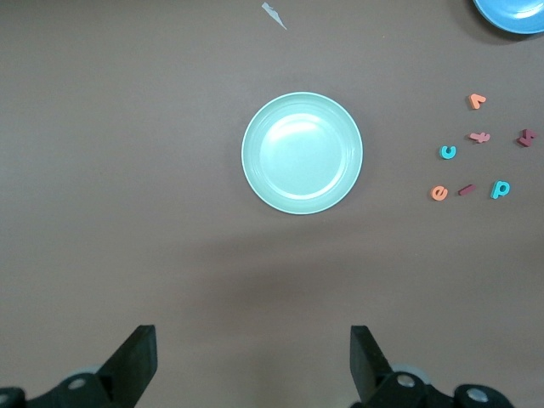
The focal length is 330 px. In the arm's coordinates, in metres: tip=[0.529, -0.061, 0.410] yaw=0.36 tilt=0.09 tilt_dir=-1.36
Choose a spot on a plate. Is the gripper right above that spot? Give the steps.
Plate: pixel (303, 144)
Going straight down, the gripper lands at: (271, 203)
Gap right in the picture ~ 0.054 m
Gap up in the picture ~ 0.096 m
Picture right, in the arm's axes = (cos(yaw), sin(yaw)) = (cos(0.36), sin(0.36)) = (0.936, 0.352)
Picture up, in the arm's axes = (-sin(yaw), cos(yaw)) = (-0.352, 0.936)
Move = gap right * picture right + gap up * picture up = 0.054 * (0.936, 0.352) + 0.096 * (-0.352, 0.936) = (0.017, 0.109) m
Target = tip + move = (0.529, -0.061) + (0.017, 0.109) = (0.546, 0.048) m
Length of the move = sqrt(0.017**2 + 0.109**2) = 0.110 m
Lined up (within 0.02 m)? 0.110 >= 0.02, so no
